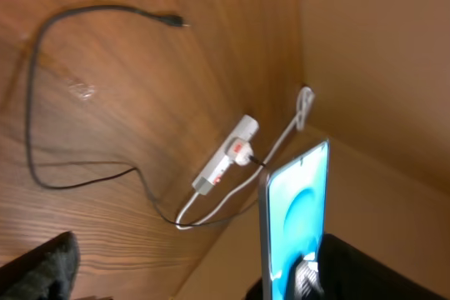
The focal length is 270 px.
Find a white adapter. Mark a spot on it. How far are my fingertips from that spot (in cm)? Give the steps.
Where the fingertips would meet: at (198, 246), depth ≈ 9.5 cm
White adapter: at (209, 178), depth ≈ 58.7 cm
Ahead = object depth - fingertip depth = 58.7 - 9.5 = 49.2 cm
Right of the fingertips ≈ 1.9 cm
Down from the fingertips ≈ 2.7 cm
Straight-line distance = √(ahead² + right² + down²) = √(49.2² + 1.9² + 2.7²) = 49.3 cm
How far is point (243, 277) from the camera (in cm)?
85.7
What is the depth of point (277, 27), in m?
0.51
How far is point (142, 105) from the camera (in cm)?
36.7
